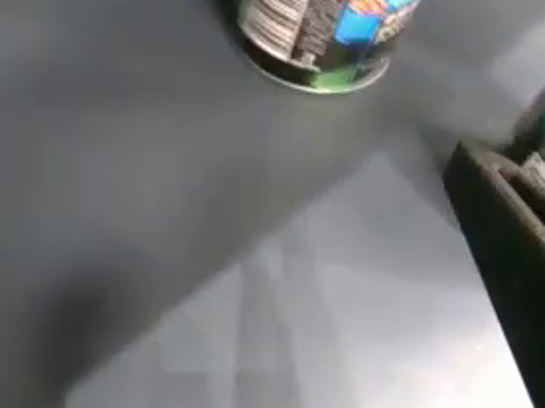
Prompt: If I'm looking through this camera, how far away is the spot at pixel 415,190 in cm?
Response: 25.7

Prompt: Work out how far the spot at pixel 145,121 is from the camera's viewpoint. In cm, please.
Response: 25.2

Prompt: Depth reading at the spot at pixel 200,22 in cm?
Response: 28.7

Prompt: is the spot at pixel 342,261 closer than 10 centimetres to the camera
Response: No.

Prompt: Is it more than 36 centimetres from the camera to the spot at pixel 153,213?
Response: No.

